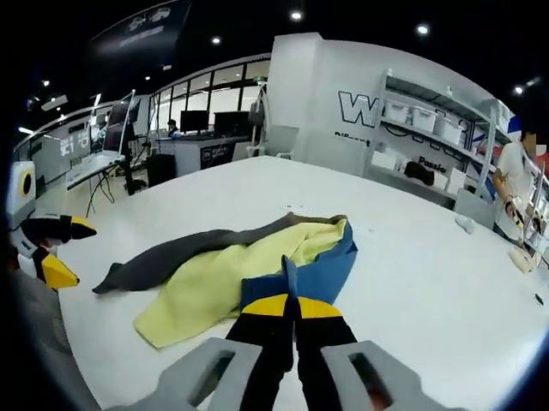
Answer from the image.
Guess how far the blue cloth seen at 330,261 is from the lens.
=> 0.28 meters.
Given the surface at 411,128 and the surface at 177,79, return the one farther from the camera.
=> The surface at 177,79.
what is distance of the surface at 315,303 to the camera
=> 0.10 meters.
